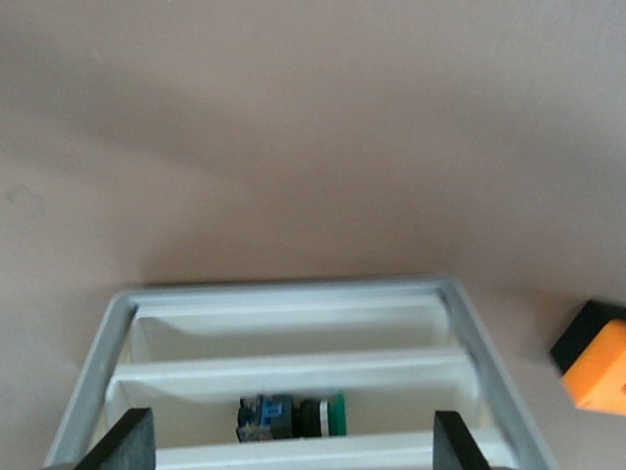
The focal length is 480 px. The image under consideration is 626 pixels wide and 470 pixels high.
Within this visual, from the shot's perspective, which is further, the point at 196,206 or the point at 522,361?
the point at 522,361

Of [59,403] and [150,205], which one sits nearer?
[150,205]

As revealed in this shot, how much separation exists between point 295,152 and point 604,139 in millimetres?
224

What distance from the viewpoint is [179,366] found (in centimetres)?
32.8

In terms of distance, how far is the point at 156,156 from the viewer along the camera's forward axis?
33.9cm

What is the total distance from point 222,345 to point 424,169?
22.0 centimetres

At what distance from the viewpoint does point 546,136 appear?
0.340 meters

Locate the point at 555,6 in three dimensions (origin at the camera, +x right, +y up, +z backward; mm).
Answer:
(150, 141, -295)

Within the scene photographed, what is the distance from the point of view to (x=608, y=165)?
13.89 inches

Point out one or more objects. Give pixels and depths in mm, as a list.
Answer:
- drawer (297,292): 389 mm

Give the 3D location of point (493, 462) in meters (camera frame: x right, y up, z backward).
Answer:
(0.109, -0.138, -0.278)

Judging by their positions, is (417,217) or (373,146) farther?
(417,217)

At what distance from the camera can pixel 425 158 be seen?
34.6cm

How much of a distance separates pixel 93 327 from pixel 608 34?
45.5 centimetres

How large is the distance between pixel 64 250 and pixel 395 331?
27.9cm

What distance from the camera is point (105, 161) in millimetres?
340

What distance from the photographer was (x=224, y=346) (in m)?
0.405

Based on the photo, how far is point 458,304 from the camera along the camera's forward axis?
0.378 metres
